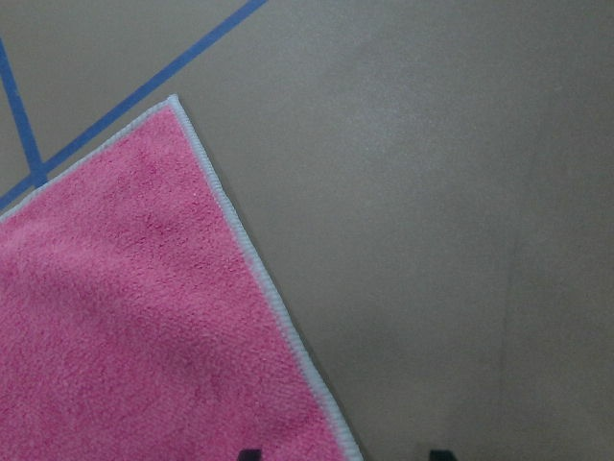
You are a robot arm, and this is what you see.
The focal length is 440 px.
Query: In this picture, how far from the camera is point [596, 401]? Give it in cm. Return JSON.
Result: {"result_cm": 14.7}
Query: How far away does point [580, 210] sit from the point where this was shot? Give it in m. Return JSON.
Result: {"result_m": 0.169}
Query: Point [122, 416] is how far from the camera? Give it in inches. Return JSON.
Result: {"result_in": 7.8}
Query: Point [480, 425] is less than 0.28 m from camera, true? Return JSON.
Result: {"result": true}
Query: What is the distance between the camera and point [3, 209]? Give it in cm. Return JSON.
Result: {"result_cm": 28.4}
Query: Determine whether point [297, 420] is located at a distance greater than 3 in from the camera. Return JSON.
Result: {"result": true}
